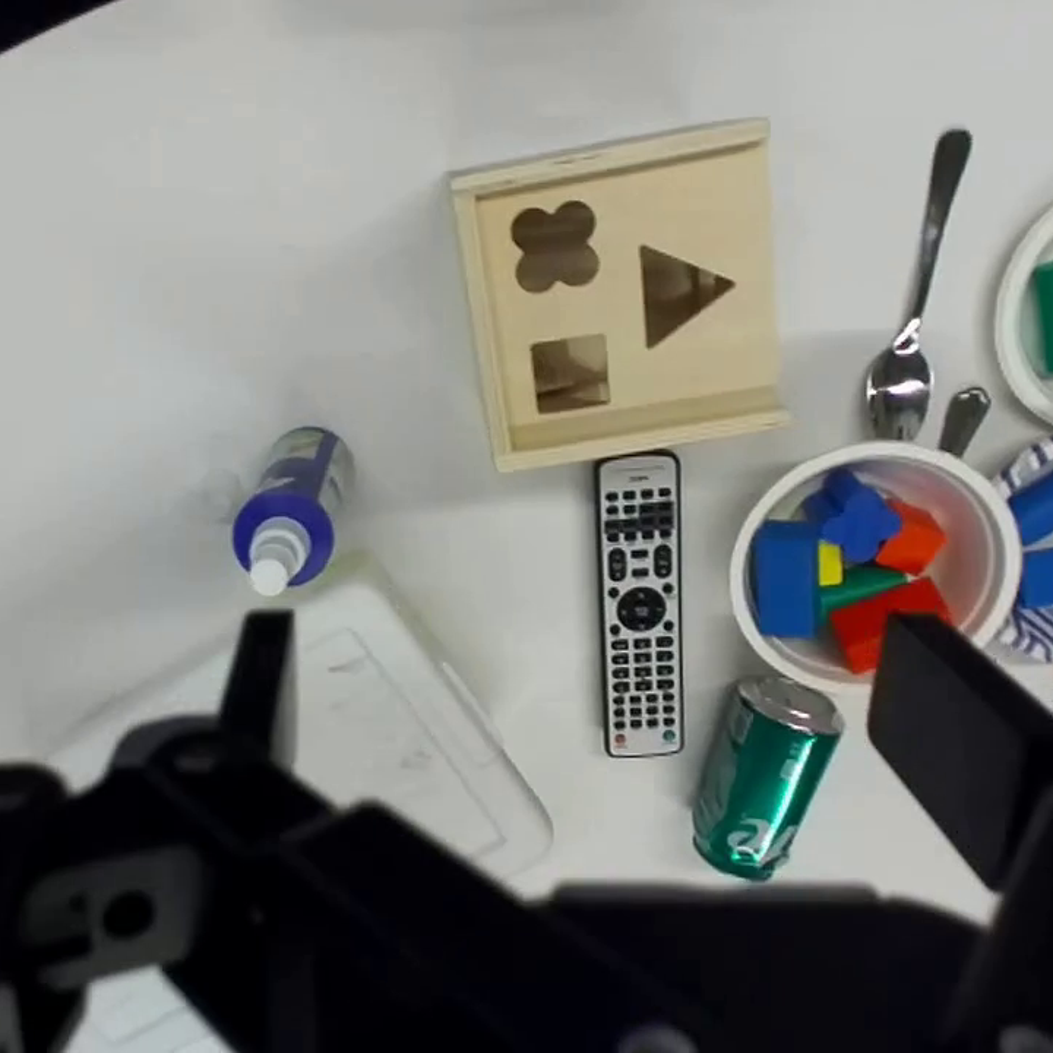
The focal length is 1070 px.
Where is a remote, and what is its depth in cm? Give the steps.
Pixel: (636, 480)
Opposite edges: (601, 603), (677, 603)
Span in pixels = 677 − 601 = 76 px
Actual span ≈ 4.6 cm
Depth = focal length × actual span ÷ span in pixels = 1070 × 4.6 ÷ 76 = 64.8 cm
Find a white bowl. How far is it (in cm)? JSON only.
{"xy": [916, 473], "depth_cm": 62.6}
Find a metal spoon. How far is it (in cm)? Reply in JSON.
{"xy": [967, 407], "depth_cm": 63.7}
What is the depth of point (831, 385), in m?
0.64
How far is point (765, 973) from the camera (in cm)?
8.7
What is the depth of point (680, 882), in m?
0.75
